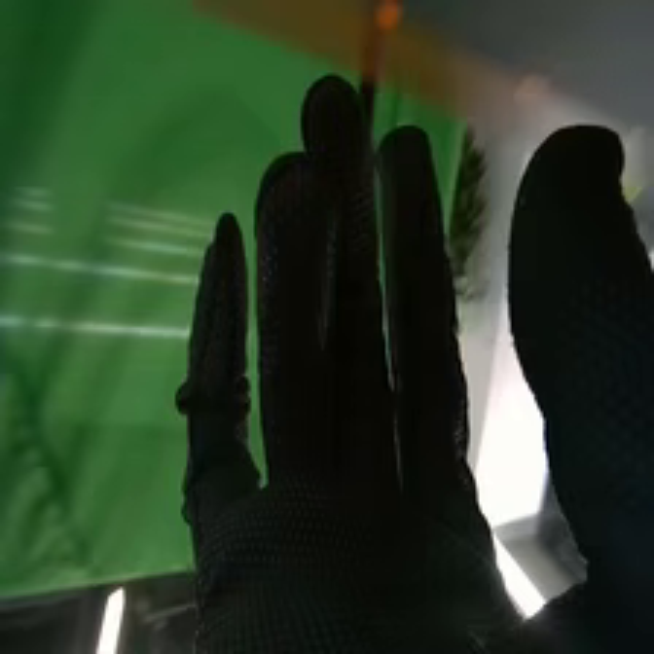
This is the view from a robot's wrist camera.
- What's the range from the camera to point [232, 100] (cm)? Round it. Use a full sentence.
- The camera is separated from point [232, 100] by 106 centimetres.
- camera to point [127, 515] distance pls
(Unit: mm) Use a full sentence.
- The camera sees point [127, 515] at a depth of 1192 millimetres.
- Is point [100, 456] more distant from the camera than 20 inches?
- Yes.
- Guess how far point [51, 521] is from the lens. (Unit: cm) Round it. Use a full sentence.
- Point [51, 521] sits 111 centimetres from the camera.
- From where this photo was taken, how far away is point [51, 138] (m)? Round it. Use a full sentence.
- Point [51, 138] is at a depth of 0.93 metres.
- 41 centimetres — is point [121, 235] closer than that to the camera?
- No.
